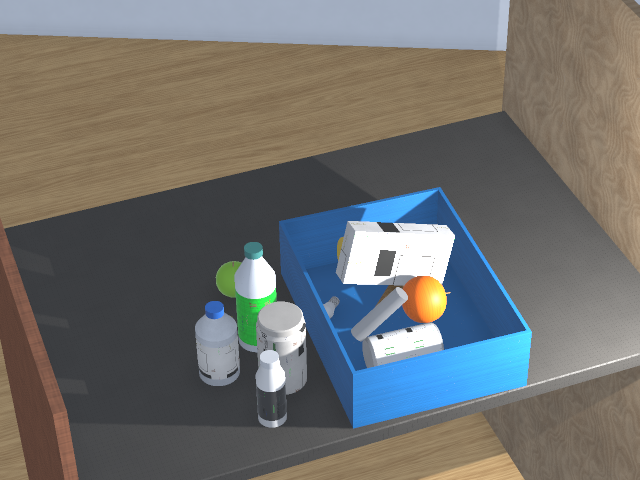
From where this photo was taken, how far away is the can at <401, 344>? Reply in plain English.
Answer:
Seen from the camera, the can at <401, 344> lies at a depth of 8.2ft.
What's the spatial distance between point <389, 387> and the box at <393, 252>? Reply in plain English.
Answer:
Point <389, 387> and the box at <393, 252> are 0.8ft apart.
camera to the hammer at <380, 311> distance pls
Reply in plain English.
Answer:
Looking through the camera, the hammer at <380, 311> is about 8.1ft away.
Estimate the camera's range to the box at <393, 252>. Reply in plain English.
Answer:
The box at <393, 252> sits 8.3ft from the camera.
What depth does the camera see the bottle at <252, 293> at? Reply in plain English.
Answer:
The estimated depth of the bottle at <252, 293> from the camera is 8.2ft.
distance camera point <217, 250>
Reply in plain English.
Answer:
From where the picture was taken, point <217, 250> is about 9.1ft away.
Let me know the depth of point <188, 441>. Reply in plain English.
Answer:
Measured from the camera, point <188, 441> is 7.9ft away.
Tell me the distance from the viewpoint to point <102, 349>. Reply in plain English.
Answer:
Measured from the camera, point <102, 349> is 8.5ft away.
